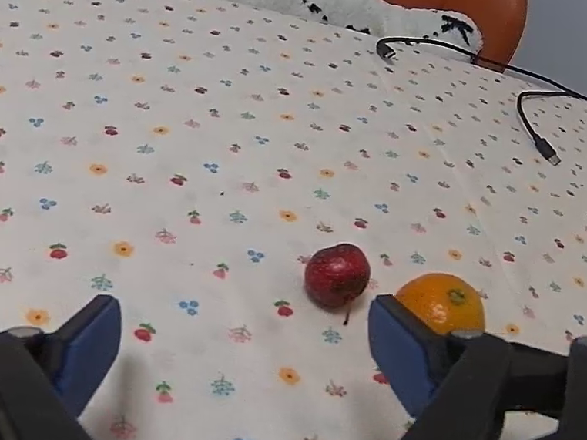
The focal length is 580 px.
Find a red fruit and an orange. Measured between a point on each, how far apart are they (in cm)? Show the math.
Red fruit: pixel (337, 275), depth ≈ 21.3 cm
Orange: pixel (441, 300), depth ≈ 19.6 cm
Offset across the image ≈ 3.7 cm
Depth offset = 21.3 − 19.6 = 1.7 cm
Total distance = √(offset across the image² + depth offset²) = √(3.7² + 1.7²) = 4.1 cm
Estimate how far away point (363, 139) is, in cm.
33.9
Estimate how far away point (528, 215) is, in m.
0.323
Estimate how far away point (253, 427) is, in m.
0.172
